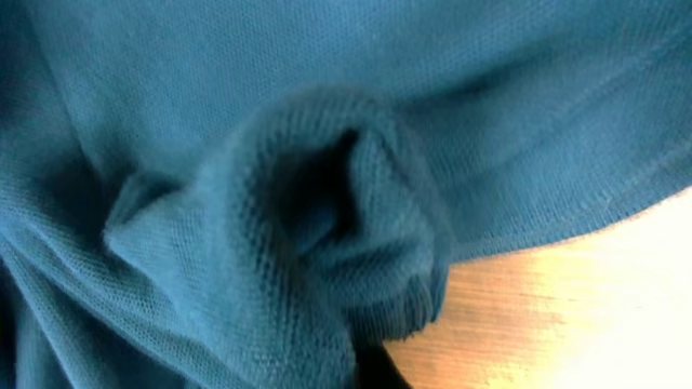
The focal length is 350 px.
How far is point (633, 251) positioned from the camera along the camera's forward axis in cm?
8.3

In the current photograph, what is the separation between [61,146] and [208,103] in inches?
2.10

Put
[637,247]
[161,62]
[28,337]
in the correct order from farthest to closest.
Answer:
[28,337], [161,62], [637,247]

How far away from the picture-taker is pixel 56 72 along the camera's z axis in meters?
0.11

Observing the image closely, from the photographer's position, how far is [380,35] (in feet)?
0.29

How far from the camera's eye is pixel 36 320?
0.12m

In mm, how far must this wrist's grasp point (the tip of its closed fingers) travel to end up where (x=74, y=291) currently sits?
85

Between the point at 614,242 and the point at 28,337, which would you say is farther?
the point at 28,337

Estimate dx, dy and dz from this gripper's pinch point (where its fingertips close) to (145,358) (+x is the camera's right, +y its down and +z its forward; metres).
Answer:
(-0.065, 0.020, 0.020)

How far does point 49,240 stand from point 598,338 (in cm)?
15.7

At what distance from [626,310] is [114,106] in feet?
0.50

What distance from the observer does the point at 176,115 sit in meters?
0.10

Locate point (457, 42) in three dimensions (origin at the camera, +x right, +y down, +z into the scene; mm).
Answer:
(27, -36, 83)

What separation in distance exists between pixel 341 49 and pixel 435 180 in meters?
0.04

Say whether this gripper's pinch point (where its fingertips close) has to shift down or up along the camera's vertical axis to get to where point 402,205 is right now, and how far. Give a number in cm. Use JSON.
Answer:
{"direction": "up", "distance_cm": 3.2}

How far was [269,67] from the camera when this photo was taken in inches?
3.78

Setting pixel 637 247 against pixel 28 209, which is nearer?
pixel 637 247

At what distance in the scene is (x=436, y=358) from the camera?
99 mm

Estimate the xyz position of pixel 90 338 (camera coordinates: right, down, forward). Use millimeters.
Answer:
(-82, 47, 112)

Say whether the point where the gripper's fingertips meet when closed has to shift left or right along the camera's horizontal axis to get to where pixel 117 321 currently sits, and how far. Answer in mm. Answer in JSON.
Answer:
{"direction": "left", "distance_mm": 68}

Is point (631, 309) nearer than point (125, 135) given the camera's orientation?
Yes

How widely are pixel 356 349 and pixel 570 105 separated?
0.237 ft

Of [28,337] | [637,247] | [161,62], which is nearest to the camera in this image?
[637,247]

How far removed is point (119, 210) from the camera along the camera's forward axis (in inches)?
4.22

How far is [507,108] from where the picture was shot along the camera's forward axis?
8.3cm

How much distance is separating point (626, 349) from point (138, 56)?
156 mm

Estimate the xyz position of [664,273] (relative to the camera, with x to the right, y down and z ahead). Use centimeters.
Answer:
(7.6, 1.9, 8.2)
